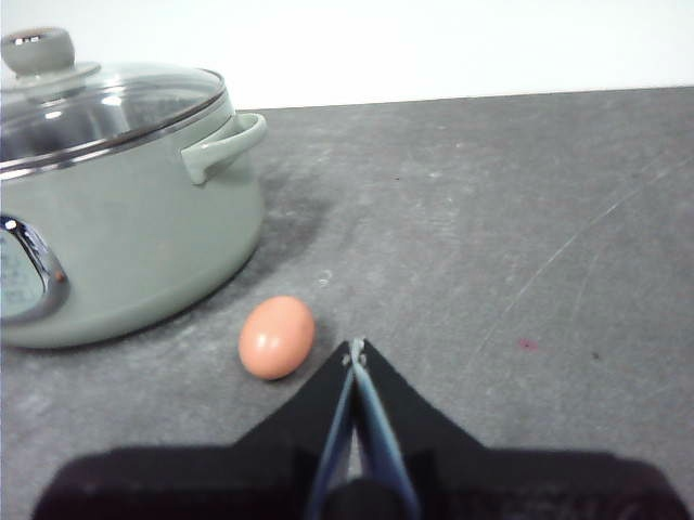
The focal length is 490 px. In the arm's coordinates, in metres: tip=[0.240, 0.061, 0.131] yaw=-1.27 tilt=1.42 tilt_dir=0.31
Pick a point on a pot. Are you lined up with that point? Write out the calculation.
Pot: pixel (120, 228)
Spot straight below the gripper: below the picture
Error right in the picture ≈ -0.145 m
Error up in the picture ≈ 0.166 m
Picture right, in the arm's axes = (cos(yaw), sin(yaw)) = (cos(-1.27), sin(-1.27)) = (0.296, -0.955)
Picture up, in the arm's axes = (-sin(yaw), cos(yaw)) = (0.955, 0.296)
Move = error right × picture right + error up × picture up = -0.145 × (0.296, -0.955) + 0.166 × (0.955, 0.296) = (0.116, 0.188) m
New position = tip + move = (0.240, 0.061) + (0.116, 0.188) = (0.356, 0.249) m
Length of the move = √(0.116² + 0.188²) = 0.221 m
Lined up (within 0.02 m)? 0.221 ≥ 0.02, so no
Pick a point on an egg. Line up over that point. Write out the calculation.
Egg: pixel (277, 337)
Spot straight below the gripper: below the picture
Error right in the picture ≈ -0.053 m
Error up in the picture ≈ 0.121 m
Picture right, in the arm's axes = (cos(yaw), sin(yaw)) = (cos(-1.27), sin(-1.27)) = (0.296, -0.955)
Picture up, in the arm's axes = (-sin(yaw), cos(yaw)) = (0.955, 0.296)
Move = error right × picture right + error up × picture up = -0.053 × (0.296, -0.955) + 0.121 × (0.955, 0.296) = (0.100, 0.086) m
New position = tip + move = (0.240, 0.061) + (0.100, 0.086) = (0.340, 0.147) m
Length of the move = √(0.100² + 0.086²) = 0.132 m
Lined up before the move (within 0.02 m)? 0.132 ≥ 0.02, so no
